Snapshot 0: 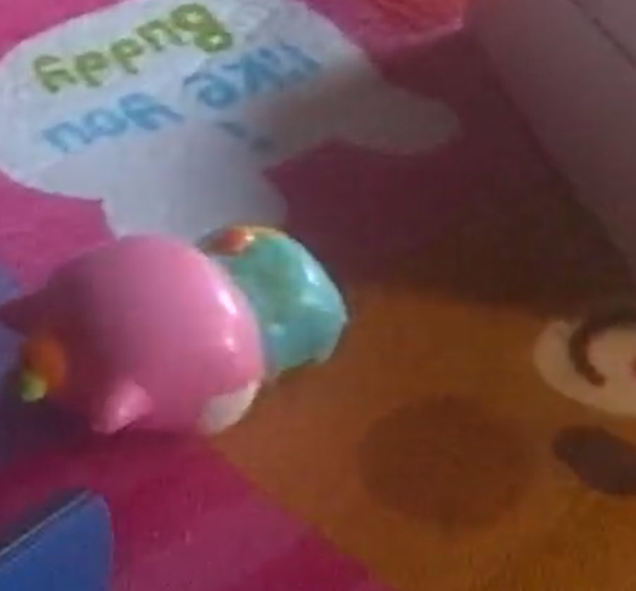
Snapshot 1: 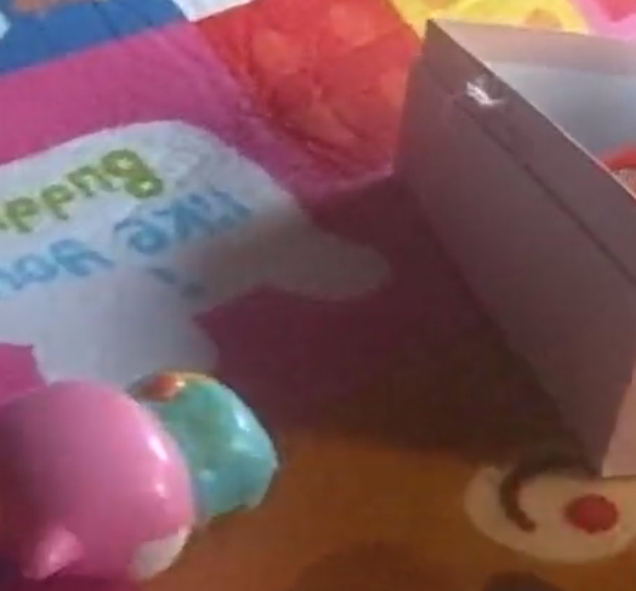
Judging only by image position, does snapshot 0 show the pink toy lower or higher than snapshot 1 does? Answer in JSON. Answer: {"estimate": "higher"}
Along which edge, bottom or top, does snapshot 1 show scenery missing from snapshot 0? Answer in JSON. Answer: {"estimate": "top"}
